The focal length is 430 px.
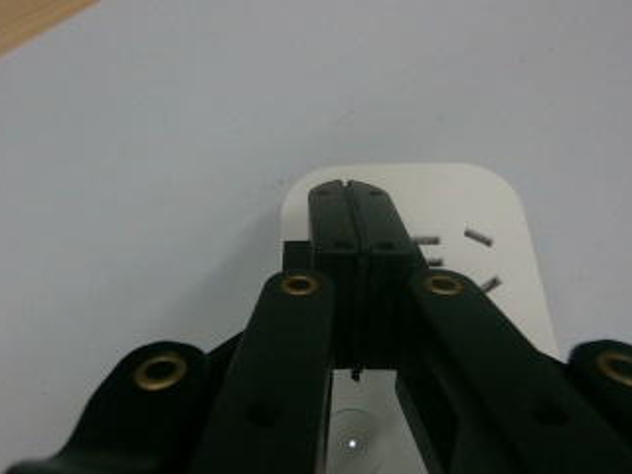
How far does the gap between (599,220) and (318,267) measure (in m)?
0.124

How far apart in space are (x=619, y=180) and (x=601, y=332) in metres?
0.061

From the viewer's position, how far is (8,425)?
0.127m

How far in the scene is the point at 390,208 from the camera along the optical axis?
0.096 m

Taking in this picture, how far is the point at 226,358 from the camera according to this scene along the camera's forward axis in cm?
7.0

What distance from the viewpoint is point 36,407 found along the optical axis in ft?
0.424

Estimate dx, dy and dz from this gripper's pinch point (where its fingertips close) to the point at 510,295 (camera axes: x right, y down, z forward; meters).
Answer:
(0.046, 0.020, 0.003)

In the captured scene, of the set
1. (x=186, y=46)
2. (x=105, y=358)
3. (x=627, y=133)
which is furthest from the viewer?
(x=186, y=46)

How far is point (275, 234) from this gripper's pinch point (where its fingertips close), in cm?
4.8

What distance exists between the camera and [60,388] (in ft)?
0.431

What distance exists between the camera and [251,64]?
189 millimetres

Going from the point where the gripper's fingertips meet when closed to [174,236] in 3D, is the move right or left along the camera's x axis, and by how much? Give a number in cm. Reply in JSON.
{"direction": "left", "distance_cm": 5.5}

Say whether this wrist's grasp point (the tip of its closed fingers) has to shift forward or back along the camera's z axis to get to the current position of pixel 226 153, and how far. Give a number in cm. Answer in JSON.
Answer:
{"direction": "forward", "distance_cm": 6.1}

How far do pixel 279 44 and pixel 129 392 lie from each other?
17.4 cm

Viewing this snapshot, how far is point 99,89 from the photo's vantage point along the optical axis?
0.185m

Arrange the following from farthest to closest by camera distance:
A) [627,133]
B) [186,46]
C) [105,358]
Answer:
[186,46], [627,133], [105,358]

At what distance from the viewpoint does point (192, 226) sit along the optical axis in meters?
0.154

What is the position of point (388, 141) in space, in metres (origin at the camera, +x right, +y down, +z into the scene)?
(0.029, -0.038, 0.170)

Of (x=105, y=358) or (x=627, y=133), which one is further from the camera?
(x=627, y=133)

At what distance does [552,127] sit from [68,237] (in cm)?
19.0

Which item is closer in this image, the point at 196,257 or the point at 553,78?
the point at 196,257

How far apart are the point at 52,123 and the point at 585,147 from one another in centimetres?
21.6

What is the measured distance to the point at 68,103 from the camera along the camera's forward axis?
7.18 inches

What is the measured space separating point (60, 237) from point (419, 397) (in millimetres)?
139

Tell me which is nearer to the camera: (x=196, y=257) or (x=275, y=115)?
(x=196, y=257)

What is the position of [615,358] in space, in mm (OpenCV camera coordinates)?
(43, 18, 62)

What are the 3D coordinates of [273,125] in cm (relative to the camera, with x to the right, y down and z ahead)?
(-1.7, -4.5, 17.4)
